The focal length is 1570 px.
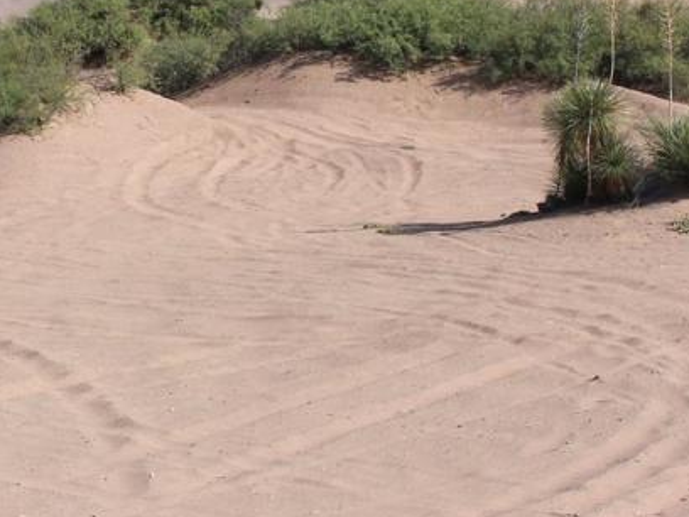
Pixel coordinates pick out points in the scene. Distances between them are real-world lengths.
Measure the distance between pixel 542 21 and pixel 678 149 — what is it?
8.28 metres

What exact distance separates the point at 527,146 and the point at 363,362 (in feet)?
30.3

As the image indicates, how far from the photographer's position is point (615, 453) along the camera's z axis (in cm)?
630

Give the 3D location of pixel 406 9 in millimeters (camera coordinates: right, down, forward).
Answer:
(787, -3219, 20354)

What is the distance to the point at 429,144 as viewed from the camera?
55.0 feet

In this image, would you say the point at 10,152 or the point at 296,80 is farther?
the point at 296,80

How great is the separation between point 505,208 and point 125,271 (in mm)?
3566

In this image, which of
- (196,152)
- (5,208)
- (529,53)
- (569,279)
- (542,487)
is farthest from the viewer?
(529,53)

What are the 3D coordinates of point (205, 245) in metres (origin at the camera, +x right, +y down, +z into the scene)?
(-1.02, -0.09, 11.40)

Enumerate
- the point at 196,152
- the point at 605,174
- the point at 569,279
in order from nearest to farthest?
the point at 569,279 < the point at 605,174 < the point at 196,152

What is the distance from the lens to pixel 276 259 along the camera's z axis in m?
10.7

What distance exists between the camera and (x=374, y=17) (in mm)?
20367

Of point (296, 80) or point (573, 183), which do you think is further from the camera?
point (296, 80)

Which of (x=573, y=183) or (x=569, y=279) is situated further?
(x=573, y=183)

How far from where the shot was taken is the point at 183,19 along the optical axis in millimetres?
25954

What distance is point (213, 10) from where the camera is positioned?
85.7ft

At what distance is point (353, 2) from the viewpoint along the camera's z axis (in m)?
21.9

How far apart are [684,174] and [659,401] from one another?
442cm

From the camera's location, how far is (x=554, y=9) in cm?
1928

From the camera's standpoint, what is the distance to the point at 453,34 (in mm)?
19709

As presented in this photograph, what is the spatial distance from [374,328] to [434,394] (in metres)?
1.26

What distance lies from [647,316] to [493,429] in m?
1.99

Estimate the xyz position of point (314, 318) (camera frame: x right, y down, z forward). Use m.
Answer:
(-0.17, 0.33, 8.77)
